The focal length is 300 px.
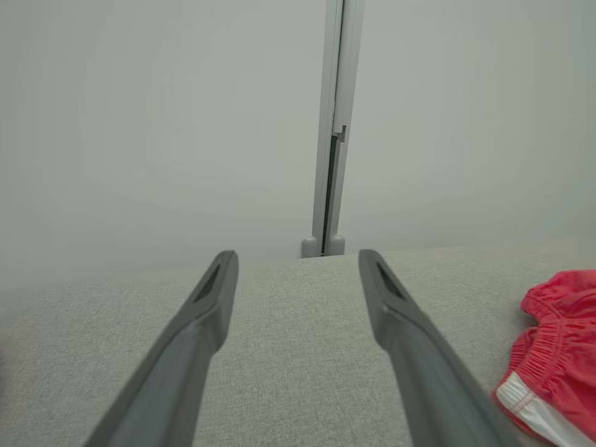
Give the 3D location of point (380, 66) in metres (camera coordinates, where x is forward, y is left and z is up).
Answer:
(0.629, -0.170, 0.322)

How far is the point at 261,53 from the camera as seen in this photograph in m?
0.578

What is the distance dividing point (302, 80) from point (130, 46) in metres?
0.306

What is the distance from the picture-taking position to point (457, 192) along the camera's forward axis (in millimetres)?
793

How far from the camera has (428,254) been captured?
45.3cm

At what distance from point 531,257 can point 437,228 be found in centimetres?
39.3

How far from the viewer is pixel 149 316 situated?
304 millimetres

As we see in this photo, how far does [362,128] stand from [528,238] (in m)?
0.665

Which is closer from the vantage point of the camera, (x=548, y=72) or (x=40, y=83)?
(x=40, y=83)

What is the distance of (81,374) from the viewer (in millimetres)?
236

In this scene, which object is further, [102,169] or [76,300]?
[102,169]

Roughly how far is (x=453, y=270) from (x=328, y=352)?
0.233 m

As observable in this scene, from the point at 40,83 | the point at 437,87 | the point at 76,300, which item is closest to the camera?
the point at 76,300

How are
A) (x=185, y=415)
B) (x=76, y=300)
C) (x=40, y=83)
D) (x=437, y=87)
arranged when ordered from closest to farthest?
(x=185, y=415), (x=76, y=300), (x=40, y=83), (x=437, y=87)

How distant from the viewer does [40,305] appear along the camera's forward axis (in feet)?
1.064

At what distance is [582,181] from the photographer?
0.856 metres

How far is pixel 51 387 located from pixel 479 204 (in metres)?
0.928

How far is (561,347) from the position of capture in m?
0.199

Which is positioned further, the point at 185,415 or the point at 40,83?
the point at 40,83

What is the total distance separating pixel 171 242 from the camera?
0.698 meters

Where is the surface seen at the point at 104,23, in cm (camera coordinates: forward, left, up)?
(51.3, 32.0, 33.1)

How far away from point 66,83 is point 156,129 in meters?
0.159

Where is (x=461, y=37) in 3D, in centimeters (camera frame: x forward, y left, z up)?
(63.2, -34.2, 38.9)
